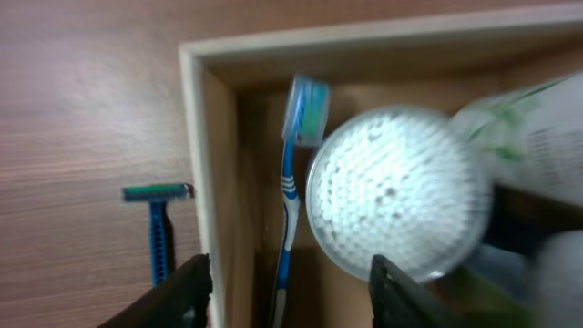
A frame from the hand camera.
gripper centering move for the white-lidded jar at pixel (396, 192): right: 1.9 inches, then up: 0.1 inches
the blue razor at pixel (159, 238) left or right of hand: left
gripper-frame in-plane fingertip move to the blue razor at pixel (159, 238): left: 3.8 inches, then down: 2.9 inches
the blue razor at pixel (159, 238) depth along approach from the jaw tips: 4.0 inches
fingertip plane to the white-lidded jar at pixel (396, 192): 1.7 inches
